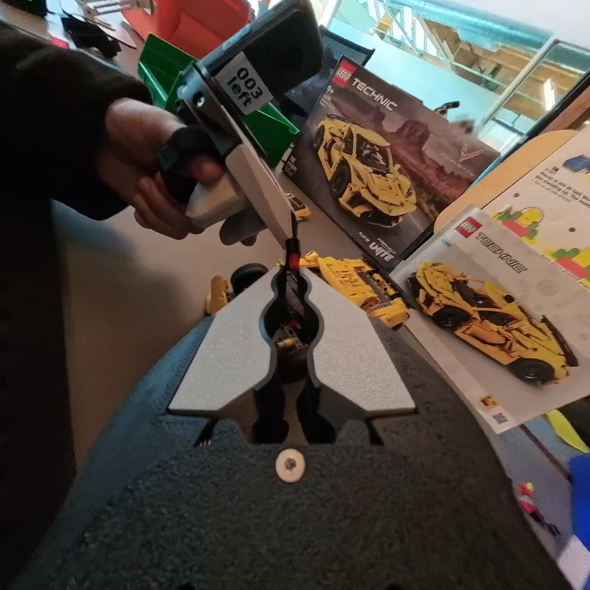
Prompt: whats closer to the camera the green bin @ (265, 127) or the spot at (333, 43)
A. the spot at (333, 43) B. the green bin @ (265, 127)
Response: B.

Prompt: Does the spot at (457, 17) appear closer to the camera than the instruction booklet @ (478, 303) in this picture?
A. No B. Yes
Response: A.

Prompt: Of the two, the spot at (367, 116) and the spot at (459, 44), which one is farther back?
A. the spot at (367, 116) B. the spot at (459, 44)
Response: B.

